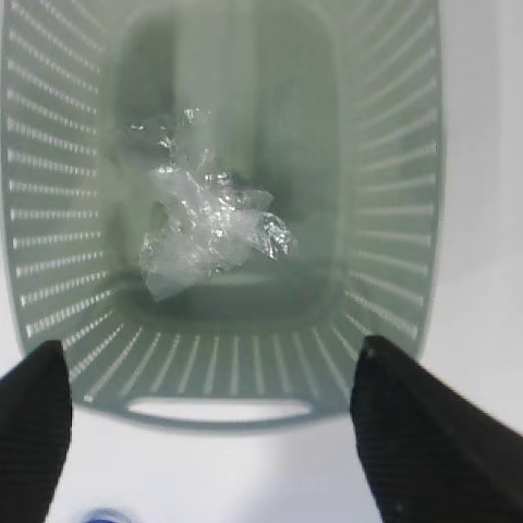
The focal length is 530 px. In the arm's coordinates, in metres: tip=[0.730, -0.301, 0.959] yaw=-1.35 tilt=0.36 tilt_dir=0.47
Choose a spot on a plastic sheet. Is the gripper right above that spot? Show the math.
Plastic sheet: at (206, 229)
Where the gripper would land: (230, 264)
Error right in the picture ≈ -0.012 m
Error up in the picture ≈ 0.018 m
Picture right, in the arm's axes = (cos(yaw), sin(yaw)) = (cos(-1.35), sin(-1.35)) = (0.219, -0.976)
Picture up, in the arm's axes = (-sin(yaw), cos(yaw)) = (0.976, 0.219)
Move = error right · picture right + error up · picture up = -0.012 · (0.219, -0.976) + 0.018 · (0.976, 0.219) = (0.015, 0.016) m
New position = tip + move = (0.730, -0.301) + (0.015, 0.016) = (0.745, -0.285) m
Distance to move = √(0.015² + 0.016²) = 0.022 m
Lined up (within 0.02 m)? 0.022 ≥ 0.02, so no
